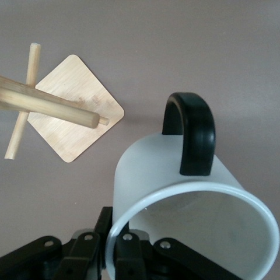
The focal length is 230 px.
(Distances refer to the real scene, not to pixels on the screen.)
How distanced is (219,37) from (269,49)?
10.7 centimetres

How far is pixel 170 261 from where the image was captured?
10.1cm

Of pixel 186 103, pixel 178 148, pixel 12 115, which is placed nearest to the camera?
pixel 186 103

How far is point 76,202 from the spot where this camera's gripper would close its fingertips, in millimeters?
337

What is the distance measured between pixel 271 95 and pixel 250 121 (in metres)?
0.069

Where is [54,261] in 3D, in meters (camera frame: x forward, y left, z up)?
(0.105, 0.041, -0.058)

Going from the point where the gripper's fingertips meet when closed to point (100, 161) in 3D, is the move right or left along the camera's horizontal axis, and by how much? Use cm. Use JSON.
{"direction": "left", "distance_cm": 6.4}

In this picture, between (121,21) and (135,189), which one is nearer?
(135,189)

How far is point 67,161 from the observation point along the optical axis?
0.453m

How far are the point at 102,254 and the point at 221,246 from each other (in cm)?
8.5

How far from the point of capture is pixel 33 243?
10.8 cm

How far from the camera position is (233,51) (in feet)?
1.548

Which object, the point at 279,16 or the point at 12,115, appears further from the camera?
the point at 279,16

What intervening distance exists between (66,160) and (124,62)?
230 mm

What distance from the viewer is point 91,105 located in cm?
44.7

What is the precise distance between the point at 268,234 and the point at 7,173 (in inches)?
18.78

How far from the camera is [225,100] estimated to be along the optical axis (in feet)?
1.574

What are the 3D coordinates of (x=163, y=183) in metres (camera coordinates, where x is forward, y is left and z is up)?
(0.114, -0.012, -0.022)

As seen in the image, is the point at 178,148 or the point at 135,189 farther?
the point at 178,148

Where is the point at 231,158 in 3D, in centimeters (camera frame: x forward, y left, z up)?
(49.3, -19.6, -4.1)

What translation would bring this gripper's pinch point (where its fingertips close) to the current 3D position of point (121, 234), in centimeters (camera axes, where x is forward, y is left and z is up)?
(-4.1, -0.8, 1.3)

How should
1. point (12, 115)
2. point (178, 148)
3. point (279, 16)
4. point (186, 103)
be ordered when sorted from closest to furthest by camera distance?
point (186, 103)
point (178, 148)
point (12, 115)
point (279, 16)

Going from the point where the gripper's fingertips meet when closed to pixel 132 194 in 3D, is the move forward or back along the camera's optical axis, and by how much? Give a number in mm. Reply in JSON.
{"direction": "back", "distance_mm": 42}

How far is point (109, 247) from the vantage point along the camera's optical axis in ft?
0.390

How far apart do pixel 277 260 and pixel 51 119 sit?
0.589 meters

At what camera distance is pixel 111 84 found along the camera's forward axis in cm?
45.6

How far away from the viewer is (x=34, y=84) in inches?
9.20
